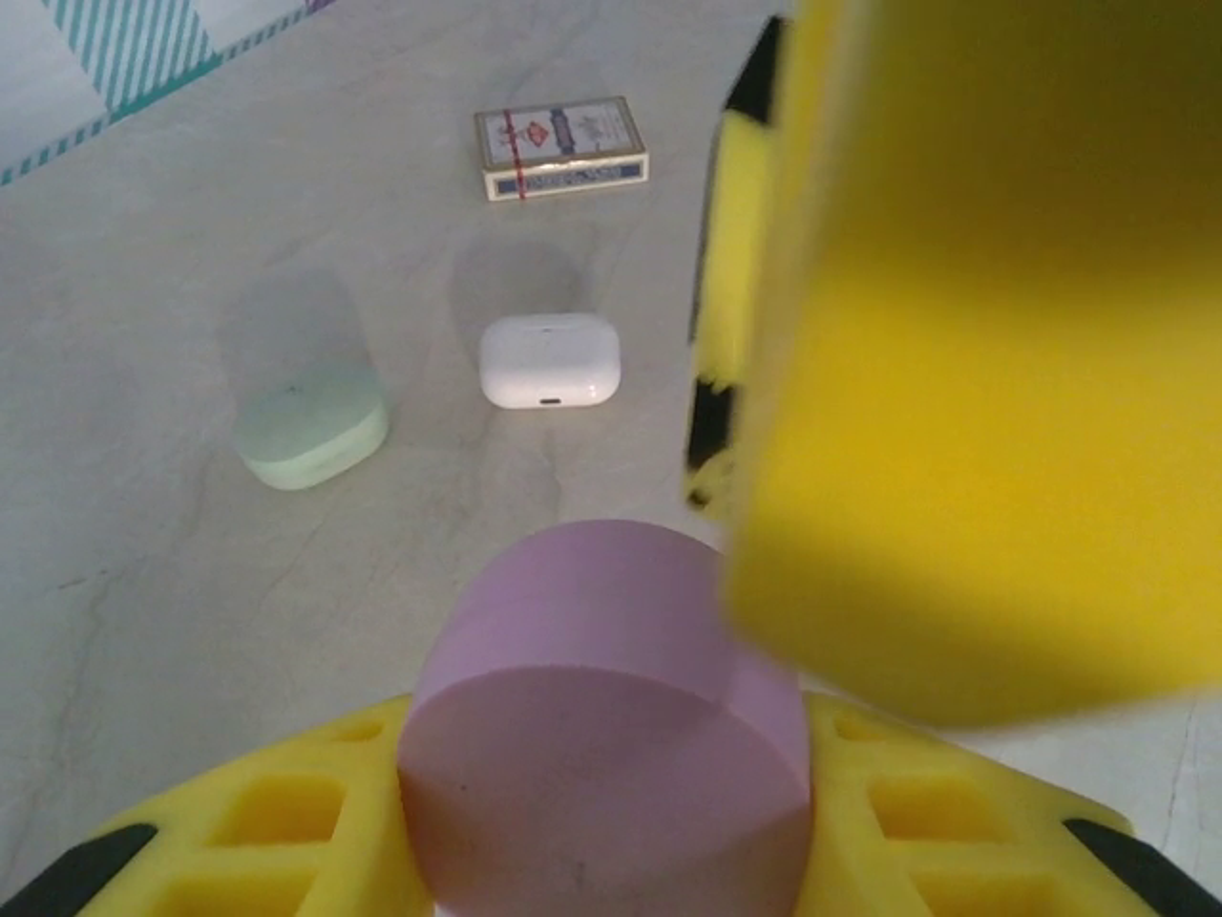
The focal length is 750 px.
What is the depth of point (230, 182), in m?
0.421
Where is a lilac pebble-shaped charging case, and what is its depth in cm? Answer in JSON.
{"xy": [602, 707], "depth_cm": 5.9}
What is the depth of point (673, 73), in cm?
48.1
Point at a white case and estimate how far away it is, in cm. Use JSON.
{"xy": [550, 362], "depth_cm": 30.6}
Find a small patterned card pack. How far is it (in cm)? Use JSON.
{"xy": [562, 149], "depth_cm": 40.3}
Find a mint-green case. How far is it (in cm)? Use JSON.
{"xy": [306, 425], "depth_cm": 28.4}
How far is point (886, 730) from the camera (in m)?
0.076
